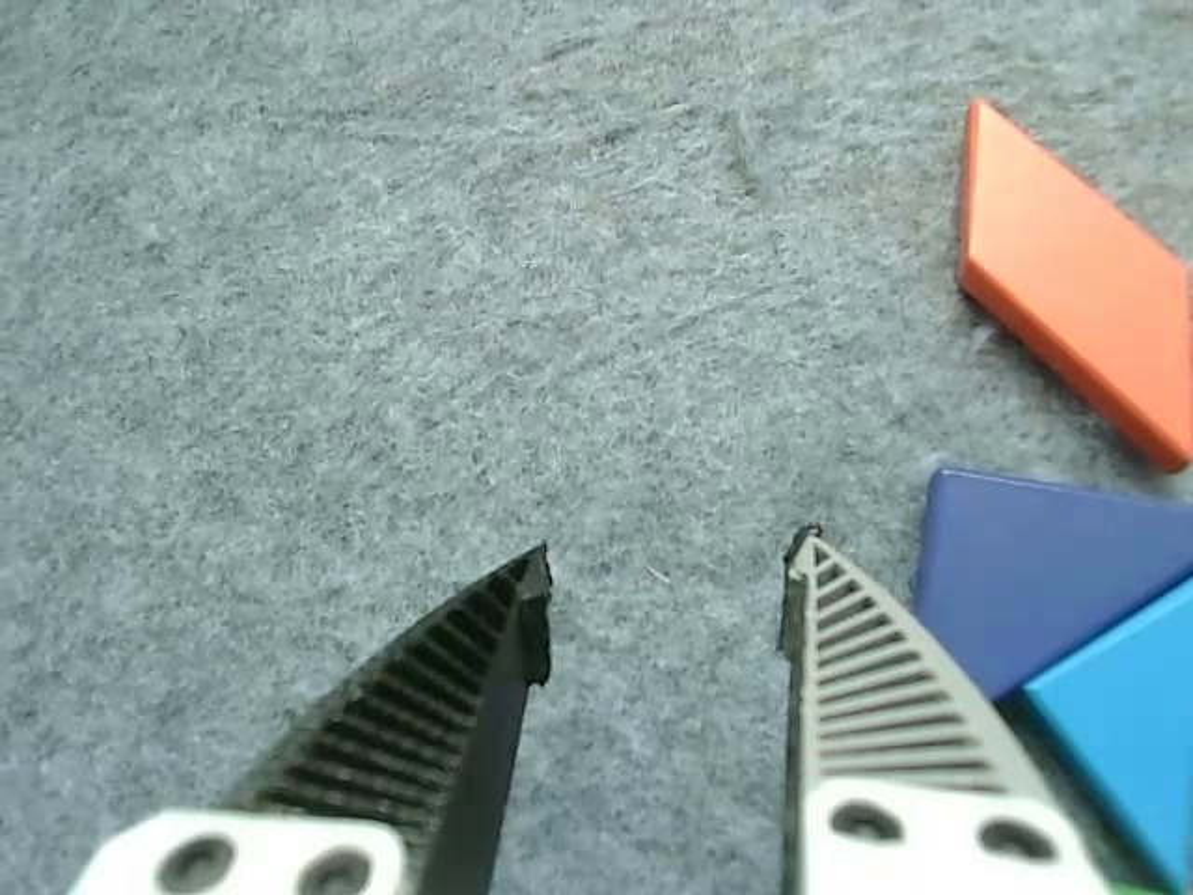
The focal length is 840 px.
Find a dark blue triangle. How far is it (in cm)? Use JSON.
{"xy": [1033, 567], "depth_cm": 13.3}
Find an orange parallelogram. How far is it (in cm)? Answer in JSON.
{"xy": [1070, 275], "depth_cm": 14.4}
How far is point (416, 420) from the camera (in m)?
0.173
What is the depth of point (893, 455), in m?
0.151
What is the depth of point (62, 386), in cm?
19.3
